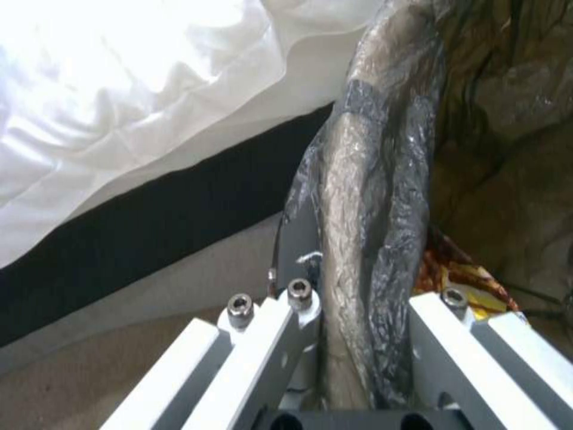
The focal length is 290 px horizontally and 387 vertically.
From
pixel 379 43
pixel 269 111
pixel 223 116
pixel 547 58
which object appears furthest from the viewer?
pixel 269 111

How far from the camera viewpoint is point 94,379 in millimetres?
537

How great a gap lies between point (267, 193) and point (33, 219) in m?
0.28

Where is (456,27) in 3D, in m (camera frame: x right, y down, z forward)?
(0.091, -0.076, 0.153)

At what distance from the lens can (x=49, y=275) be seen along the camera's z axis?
401 millimetres

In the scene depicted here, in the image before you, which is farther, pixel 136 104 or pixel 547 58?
pixel 136 104

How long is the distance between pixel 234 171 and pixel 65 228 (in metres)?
0.21

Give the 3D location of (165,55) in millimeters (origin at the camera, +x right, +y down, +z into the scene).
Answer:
(-102, -103, 245)

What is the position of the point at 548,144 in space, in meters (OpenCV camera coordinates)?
(0.175, -0.037, 0.192)

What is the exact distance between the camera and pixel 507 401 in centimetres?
6.1

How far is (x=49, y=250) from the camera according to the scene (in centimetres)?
37.0

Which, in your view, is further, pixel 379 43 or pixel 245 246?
pixel 245 246

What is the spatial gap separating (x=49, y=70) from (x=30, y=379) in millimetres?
526

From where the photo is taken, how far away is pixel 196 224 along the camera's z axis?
0.43 m

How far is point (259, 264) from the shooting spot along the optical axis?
1.701ft

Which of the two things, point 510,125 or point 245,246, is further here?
point 245,246

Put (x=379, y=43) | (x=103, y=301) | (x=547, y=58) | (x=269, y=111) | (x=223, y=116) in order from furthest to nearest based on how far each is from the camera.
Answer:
1. (x=103, y=301)
2. (x=269, y=111)
3. (x=223, y=116)
4. (x=547, y=58)
5. (x=379, y=43)

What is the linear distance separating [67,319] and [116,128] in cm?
35.6

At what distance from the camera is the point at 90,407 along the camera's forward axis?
1.681 ft

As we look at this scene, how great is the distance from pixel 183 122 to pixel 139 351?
411 millimetres

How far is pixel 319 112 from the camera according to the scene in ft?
1.31

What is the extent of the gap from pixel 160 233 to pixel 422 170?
0.38 meters

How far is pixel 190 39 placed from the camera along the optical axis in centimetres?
24.7
